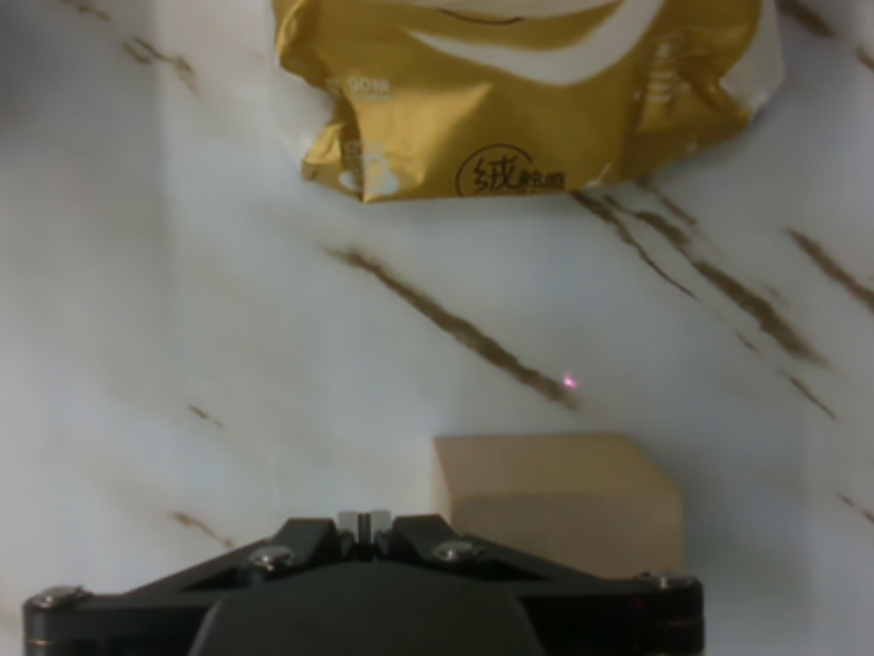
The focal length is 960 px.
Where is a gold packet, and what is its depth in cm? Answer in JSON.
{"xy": [529, 43], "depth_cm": 23.4}
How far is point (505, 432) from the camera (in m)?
0.30
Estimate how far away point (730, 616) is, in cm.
30.4
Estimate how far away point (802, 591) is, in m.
0.30
